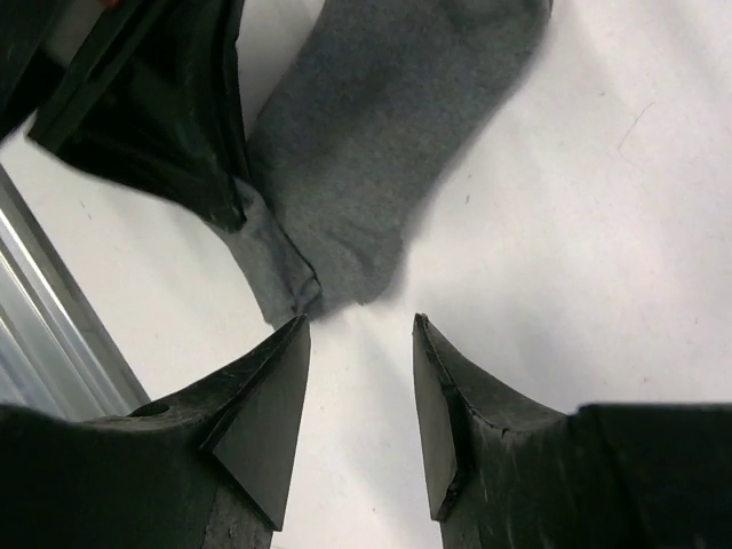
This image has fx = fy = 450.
Under 2 in from the camera, the spot at (159, 66)? No.
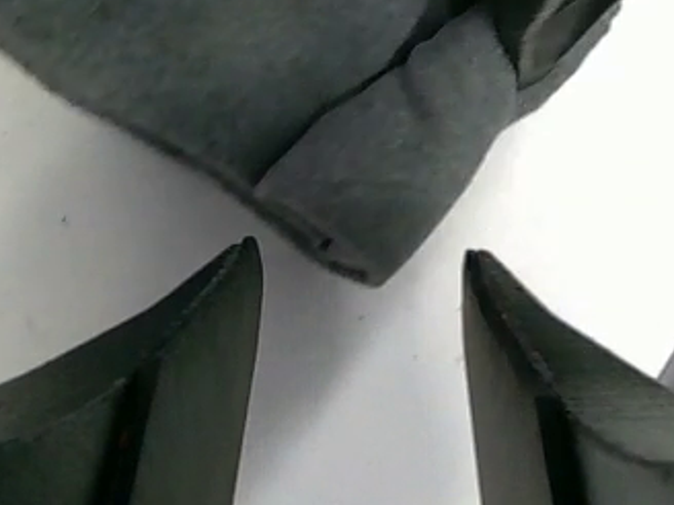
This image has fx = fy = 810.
Under 20 in from the camera, the spot at (518, 243)? Yes.
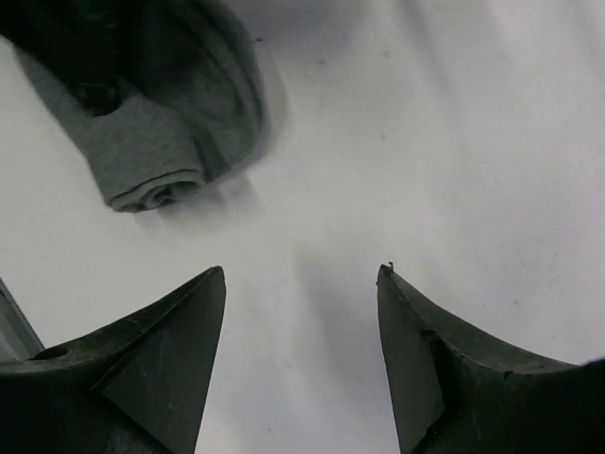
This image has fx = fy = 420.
Under 4.1 in from the camera, the spot at (255, 276)? No.
